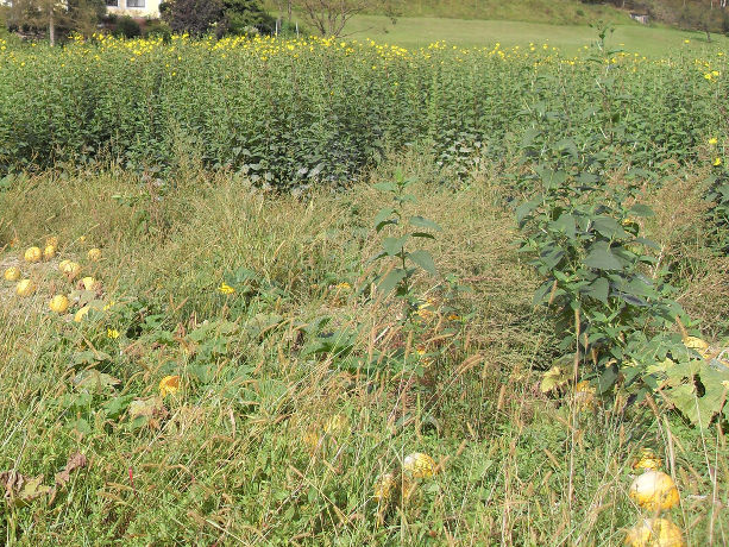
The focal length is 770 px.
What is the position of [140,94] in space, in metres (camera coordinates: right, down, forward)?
(-1.98, -1.59, 6.73)

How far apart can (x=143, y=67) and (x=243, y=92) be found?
1.59 meters

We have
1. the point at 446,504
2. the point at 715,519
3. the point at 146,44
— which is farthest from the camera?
the point at 146,44

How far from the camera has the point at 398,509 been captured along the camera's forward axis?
217 centimetres

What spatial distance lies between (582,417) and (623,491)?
63 cm

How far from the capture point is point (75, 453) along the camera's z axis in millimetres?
2230

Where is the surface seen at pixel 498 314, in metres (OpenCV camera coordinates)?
(0.58, 0.18, 3.41)

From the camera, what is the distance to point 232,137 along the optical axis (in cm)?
618

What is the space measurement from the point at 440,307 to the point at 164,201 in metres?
2.95

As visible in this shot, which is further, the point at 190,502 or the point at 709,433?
the point at 709,433

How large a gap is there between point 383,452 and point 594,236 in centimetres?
119

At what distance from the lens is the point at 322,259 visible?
4397 mm

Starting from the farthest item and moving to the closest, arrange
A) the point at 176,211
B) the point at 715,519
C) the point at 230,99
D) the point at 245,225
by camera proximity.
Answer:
the point at 230,99, the point at 176,211, the point at 245,225, the point at 715,519

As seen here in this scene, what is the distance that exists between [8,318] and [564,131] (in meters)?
3.69

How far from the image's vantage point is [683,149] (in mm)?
6115

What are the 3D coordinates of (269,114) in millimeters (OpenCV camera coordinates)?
(-769, -1280, 6189)

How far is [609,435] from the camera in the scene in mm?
2655

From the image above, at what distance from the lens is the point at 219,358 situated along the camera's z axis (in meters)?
2.86

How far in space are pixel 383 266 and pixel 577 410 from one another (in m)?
1.23

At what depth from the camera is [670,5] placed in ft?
158

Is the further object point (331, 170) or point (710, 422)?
point (331, 170)

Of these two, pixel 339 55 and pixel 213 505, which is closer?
pixel 213 505

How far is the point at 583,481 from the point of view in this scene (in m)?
2.39
